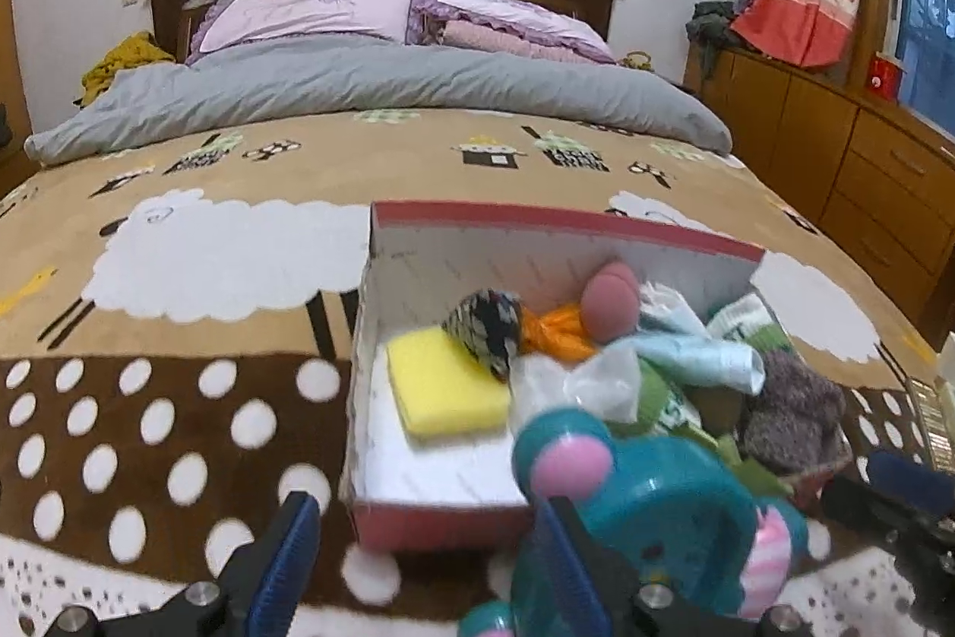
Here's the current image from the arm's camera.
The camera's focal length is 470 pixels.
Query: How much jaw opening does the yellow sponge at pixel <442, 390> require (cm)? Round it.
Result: 5 centimeters
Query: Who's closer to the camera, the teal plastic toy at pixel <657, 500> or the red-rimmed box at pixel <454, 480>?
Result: The teal plastic toy
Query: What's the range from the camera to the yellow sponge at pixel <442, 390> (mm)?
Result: 242 millimeters
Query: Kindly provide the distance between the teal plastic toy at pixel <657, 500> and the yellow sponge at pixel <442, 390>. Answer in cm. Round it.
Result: 14 centimeters
